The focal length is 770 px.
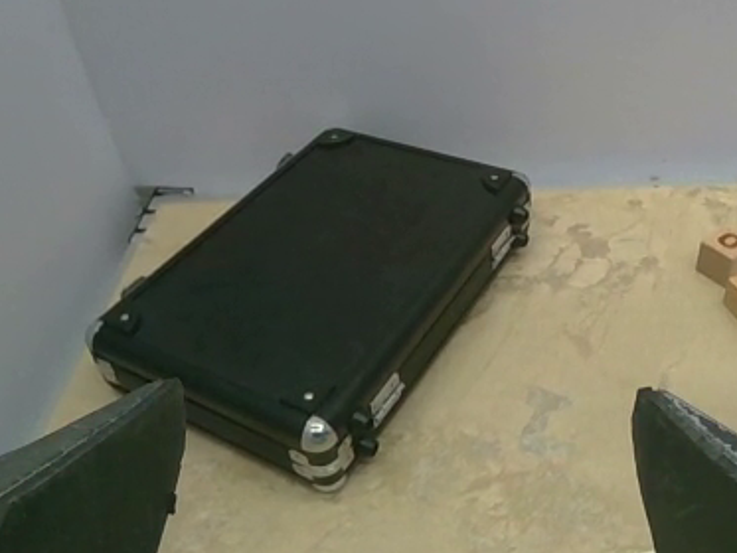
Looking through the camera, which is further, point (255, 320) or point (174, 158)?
point (174, 158)

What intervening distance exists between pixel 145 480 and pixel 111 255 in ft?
2.107

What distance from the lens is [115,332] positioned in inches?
21.08

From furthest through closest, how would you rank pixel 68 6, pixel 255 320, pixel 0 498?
pixel 68 6, pixel 255 320, pixel 0 498

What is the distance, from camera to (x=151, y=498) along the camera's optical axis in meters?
0.134

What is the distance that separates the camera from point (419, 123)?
0.704 meters

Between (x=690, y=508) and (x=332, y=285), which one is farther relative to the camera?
(x=332, y=285)

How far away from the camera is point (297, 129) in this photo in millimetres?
725

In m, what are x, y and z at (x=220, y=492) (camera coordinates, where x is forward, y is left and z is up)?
(0.501, 0.093, -0.137)

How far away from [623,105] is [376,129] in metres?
0.224

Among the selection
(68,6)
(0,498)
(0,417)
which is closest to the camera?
(0,498)

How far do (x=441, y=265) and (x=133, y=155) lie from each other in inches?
14.72

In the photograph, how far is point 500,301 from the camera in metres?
0.594

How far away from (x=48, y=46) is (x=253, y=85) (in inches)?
6.52

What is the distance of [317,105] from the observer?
27.79 inches

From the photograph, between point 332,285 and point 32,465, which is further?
point 332,285

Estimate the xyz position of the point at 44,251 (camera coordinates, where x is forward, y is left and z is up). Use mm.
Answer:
(640, 255, 20)

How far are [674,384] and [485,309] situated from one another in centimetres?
15.2

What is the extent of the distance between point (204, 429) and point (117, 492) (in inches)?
16.49

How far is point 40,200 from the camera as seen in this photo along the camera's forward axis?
0.636m

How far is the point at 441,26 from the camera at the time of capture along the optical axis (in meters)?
0.640

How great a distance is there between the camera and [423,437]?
50.9 cm

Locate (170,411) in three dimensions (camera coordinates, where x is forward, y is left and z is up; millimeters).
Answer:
(144, 35, -24)
